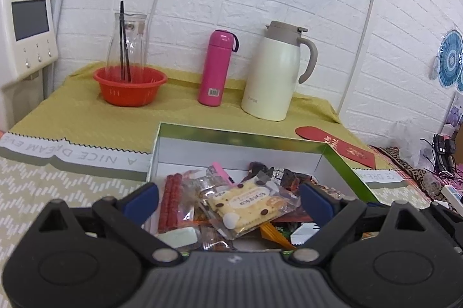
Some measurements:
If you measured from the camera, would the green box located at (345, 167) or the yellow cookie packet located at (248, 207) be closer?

The yellow cookie packet.

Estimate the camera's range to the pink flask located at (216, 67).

24 in.

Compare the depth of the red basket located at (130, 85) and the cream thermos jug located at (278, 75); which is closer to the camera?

The red basket.

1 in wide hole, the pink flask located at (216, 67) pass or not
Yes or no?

No.

